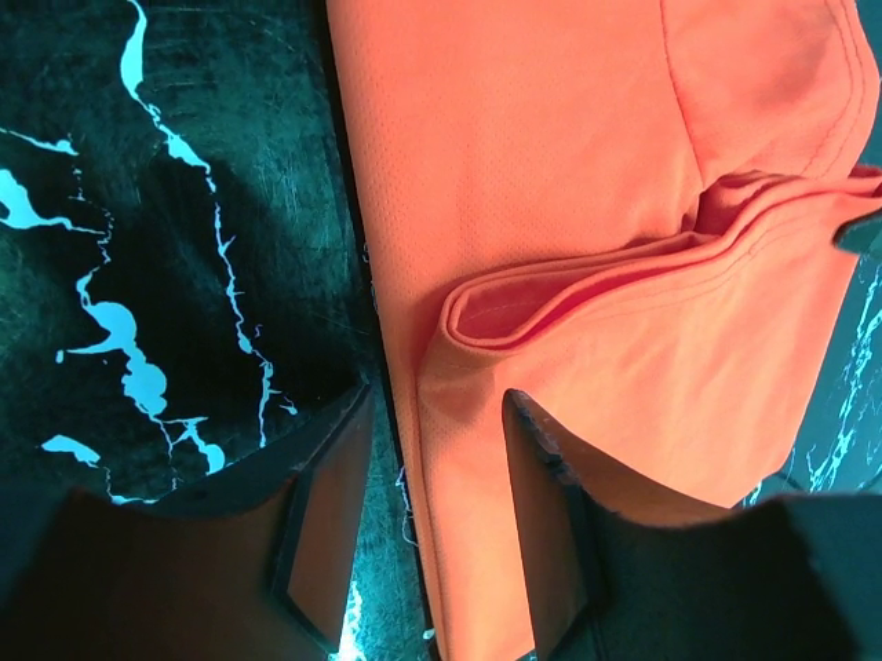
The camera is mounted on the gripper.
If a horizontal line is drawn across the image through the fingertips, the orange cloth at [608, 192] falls above it.
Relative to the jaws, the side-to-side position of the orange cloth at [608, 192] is 5 cm right.
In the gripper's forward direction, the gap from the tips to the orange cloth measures 6 cm.
